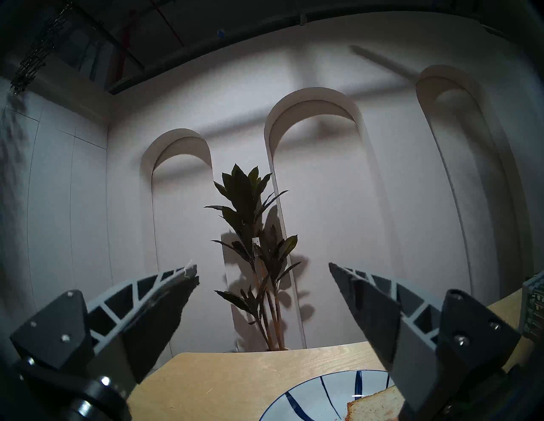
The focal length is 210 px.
does the camera sit more than 0.5 feet from the plate at (318, 394)
Yes or no?
yes
I'd like the distance from the camera to pixel (101, 168). Reply in plain English.
The camera's distance to pixel (101, 168) comes out to 6.2 feet.
Now find how far pixel (147, 70) is from the plate at (318, 394). Reply in plain English.
The segment joining the plate at (318, 394) and pixel (147, 70) has a length of 9.4 feet.
Tell me if pixel (300, 323) is farther away than pixel (155, 213). Yes or no?
no
Can you tell if pixel (292, 321) is more than 3 feet away from the camera? Yes or no?
yes
Pixel (147, 70) further away than pixel (444, 274)? Yes or no?
yes
Tell me how far it is between pixel (155, 213) and pixel (444, 274). Reply in plain English.
The 3D distance between pixel (155, 213) and pixel (444, 274) comes to 8.2 feet.
Pixel (118, 65) is how far from the camera? Reply in plain English.
The depth of pixel (118, 65) is 9.1 feet.
